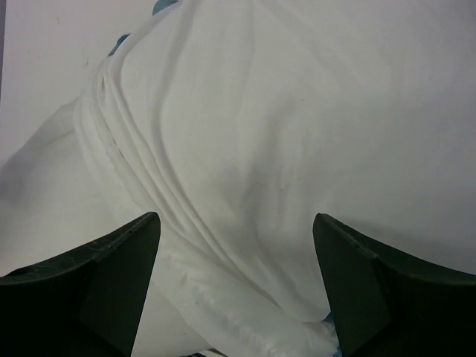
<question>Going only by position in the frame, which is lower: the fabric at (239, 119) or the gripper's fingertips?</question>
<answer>the gripper's fingertips</answer>
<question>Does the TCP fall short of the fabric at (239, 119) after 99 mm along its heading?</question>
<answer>nope</answer>
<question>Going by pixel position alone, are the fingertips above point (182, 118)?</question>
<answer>nope</answer>
